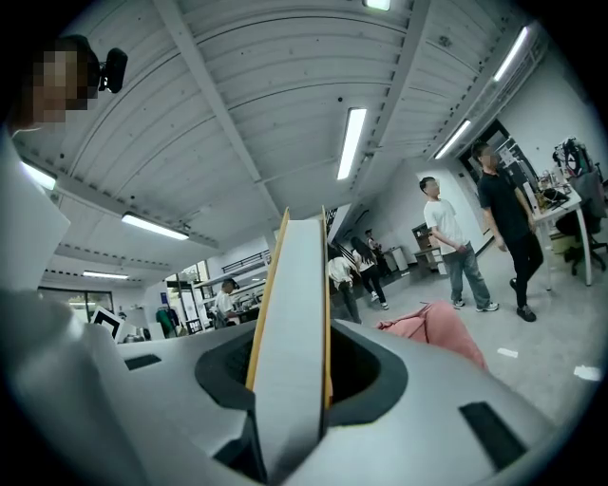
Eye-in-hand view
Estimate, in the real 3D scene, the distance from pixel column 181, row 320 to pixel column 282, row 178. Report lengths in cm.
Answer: They're about 599.2 centimetres apart.
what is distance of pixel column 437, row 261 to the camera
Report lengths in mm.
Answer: The depth is 2486 millimetres.
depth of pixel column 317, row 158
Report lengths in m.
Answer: Approximately 2.122 metres.
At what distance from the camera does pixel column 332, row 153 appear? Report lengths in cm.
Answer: Roughly 211.4 centimetres from the viewpoint.
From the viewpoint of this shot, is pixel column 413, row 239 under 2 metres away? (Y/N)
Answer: N.
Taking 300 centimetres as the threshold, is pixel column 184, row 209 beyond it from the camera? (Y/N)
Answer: N.
